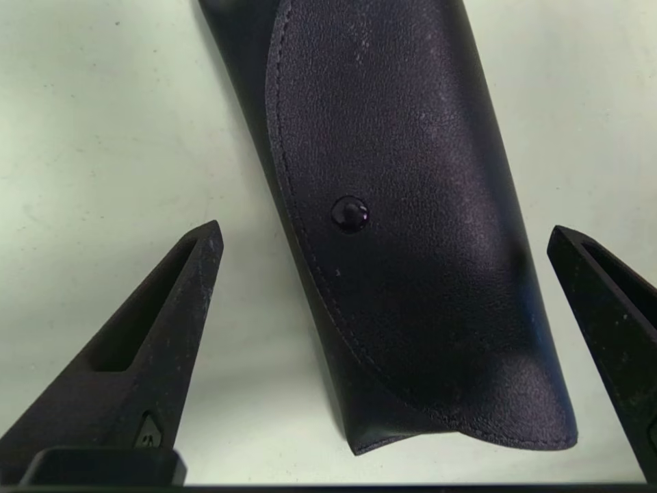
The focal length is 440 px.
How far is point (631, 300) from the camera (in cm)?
9.3
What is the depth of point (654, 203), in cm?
17.1
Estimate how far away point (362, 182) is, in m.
0.122
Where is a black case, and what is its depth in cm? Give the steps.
Pixel: (358, 76)
Edges: (293, 250), (512, 186)
Span in pixels = √((512 − 293)² + (250 − 186)²) = 228 px
Physical span ≈ 6.7 cm
Depth = focal length × physical span ÷ span in pixels = 440 × 6.7 ÷ 228 = 12.9 cm
